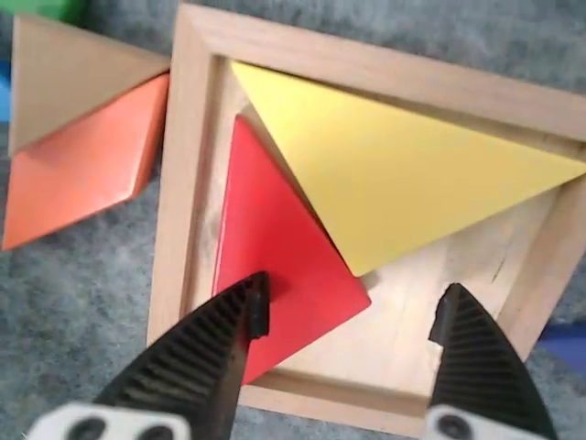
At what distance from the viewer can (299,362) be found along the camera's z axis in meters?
0.151

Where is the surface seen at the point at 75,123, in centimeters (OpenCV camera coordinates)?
(-6.0, -2.6, 11.8)

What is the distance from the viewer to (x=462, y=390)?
0.083 metres

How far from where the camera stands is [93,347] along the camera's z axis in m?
0.160

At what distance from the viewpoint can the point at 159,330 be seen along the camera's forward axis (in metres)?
0.143

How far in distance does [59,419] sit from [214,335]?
1.39 inches

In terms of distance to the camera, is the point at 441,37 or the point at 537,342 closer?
the point at 441,37

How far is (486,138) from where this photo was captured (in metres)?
0.110

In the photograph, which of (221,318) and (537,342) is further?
(537,342)

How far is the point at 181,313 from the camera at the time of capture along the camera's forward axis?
0.142m

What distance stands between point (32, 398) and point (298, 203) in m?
0.144

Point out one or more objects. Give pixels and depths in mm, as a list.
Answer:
- tray [187,203]: 125 mm
- red triangle [276,247]: 130 mm

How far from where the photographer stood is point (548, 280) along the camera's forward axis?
12.3 cm

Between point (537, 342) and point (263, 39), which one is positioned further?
point (537, 342)

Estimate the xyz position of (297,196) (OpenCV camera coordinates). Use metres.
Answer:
(0.003, -0.006, 0.124)

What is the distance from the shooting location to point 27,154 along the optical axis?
12.1 centimetres

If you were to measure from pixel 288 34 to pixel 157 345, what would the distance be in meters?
0.079

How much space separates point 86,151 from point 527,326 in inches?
5.64
